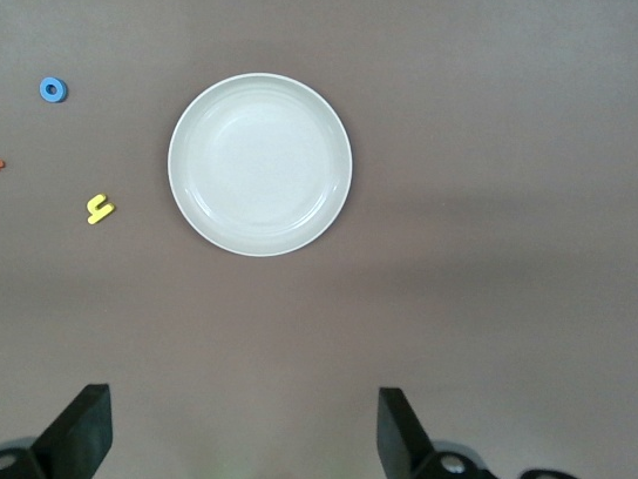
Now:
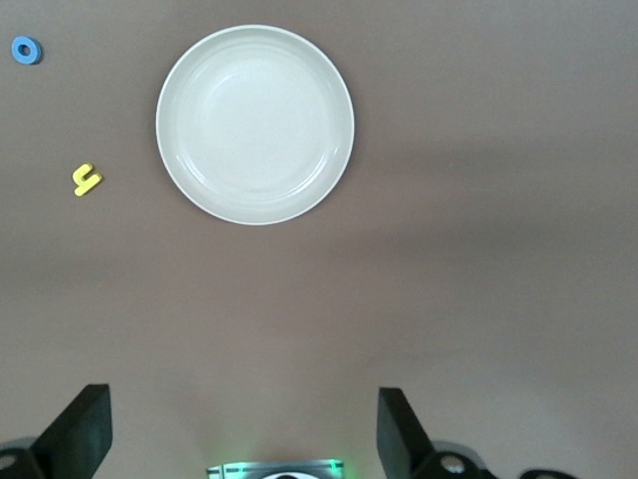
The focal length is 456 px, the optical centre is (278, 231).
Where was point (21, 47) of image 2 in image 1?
[49, 87]
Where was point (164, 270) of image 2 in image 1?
[168, 298]
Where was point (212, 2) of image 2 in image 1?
[225, 52]
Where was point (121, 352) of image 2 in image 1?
[122, 378]
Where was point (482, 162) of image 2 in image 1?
[472, 203]
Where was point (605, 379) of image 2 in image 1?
[596, 419]
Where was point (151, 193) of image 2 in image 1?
[160, 223]
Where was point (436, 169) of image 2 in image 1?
[429, 209]
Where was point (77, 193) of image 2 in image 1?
[90, 221]
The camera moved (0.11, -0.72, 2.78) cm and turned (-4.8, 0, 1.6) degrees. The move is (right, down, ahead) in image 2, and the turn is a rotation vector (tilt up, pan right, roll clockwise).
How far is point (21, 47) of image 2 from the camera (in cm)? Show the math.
Same point in image 1: (49, 87)
Lens distortion: small
Without the rotation = (49, 87) rotated by (4.8, 0, -1.6) degrees = (37, 50)
Shift in x = 37 - 21 = 16 px
Pixels from centre = 37 - 278 = -241 px
Depth = (focal length * move right - pixels from centre * move ahead) / shift = (456 * 0.11 - (-241) * 2.78) / 16 = (50.16 - (-669.98)) / 16 = 720.14 / 16 = 45.0 cm
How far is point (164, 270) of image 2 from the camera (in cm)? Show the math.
Same point in image 1: (168, 298)
Lens distortion: small
Without the rotation = (168, 298) rotated by (4.8, 0, -1.6) degrees = (170, 262)
Shift in y = 262 - 270 = -8 px, too small to triangulate
Estimated depth ~ 53.6 cm
